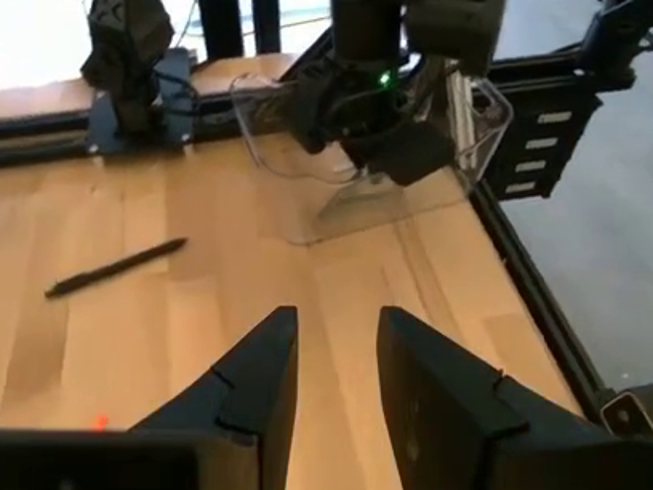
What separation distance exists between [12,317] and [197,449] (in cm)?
52.6

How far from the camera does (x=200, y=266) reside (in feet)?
1.697

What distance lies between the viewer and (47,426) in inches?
16.09

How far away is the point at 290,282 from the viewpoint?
508 millimetres

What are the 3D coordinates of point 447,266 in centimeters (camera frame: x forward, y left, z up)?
(52.8, -12.0, -2.2)

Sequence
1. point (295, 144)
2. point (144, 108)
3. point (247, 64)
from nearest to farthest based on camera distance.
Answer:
1. point (144, 108)
2. point (295, 144)
3. point (247, 64)

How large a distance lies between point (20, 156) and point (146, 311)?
0.286m

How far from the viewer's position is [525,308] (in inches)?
19.74

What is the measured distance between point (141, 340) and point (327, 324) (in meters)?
0.170

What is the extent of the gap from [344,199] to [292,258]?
100 millimetres

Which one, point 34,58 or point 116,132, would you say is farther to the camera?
point 34,58

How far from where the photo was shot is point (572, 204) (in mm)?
1746

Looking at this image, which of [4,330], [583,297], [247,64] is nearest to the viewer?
[4,330]

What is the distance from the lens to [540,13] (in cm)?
260.3

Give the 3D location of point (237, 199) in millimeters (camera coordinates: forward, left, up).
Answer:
(578, 100, 51)

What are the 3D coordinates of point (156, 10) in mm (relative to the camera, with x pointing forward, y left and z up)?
(544, 184, 252)

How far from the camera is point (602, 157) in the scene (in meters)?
1.900

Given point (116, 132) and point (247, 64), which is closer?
point (116, 132)

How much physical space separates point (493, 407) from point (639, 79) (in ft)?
8.593

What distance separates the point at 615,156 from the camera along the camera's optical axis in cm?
190.9

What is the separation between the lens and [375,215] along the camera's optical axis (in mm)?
566

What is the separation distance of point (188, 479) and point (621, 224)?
1.912m

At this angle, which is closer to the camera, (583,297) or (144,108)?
(144,108)
